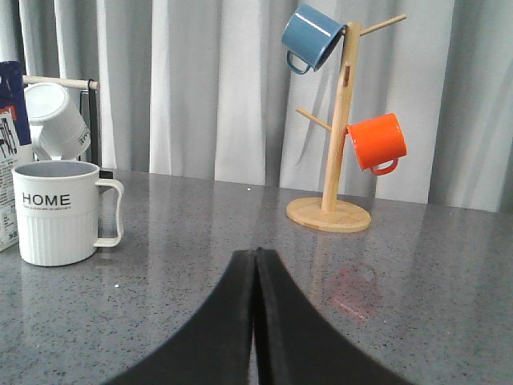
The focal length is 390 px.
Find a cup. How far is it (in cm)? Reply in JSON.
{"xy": [55, 212], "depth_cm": 39.6}
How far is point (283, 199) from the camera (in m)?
0.71
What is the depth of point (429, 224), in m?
0.64
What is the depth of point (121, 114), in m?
0.80
